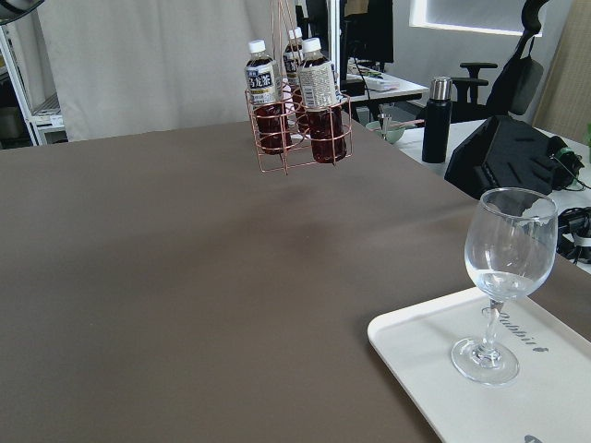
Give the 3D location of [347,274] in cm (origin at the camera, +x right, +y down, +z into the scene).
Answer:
(7.6, 8.1, 63.8)

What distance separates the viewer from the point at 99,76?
183.4cm

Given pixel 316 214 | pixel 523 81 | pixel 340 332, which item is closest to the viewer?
pixel 340 332

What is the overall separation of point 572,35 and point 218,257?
105.03 inches

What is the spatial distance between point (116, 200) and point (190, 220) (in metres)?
0.21

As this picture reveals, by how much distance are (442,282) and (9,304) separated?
62.4 cm

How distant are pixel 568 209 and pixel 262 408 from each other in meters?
0.63

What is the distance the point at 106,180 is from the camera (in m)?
1.03

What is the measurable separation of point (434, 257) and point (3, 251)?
0.74 m

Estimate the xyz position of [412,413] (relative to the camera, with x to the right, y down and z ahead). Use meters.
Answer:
(0.115, 0.193, 0.424)

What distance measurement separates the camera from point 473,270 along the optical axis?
1.337ft

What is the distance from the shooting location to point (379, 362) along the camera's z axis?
48.6 centimetres

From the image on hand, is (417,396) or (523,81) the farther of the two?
(523,81)

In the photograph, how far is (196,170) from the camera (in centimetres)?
106.6

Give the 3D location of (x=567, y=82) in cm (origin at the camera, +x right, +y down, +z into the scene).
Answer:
(157.6, -80.2, 247.5)

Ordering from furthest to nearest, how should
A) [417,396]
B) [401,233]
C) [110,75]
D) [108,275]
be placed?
[110,75]
[401,233]
[108,275]
[417,396]

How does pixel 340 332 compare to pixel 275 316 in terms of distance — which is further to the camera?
pixel 275 316

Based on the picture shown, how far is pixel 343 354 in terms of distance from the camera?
1.631 feet

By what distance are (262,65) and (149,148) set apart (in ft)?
2.23

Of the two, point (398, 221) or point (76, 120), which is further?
point (76, 120)

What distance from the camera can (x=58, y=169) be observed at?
1121 millimetres

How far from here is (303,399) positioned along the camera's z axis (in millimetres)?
447

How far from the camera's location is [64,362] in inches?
20.04
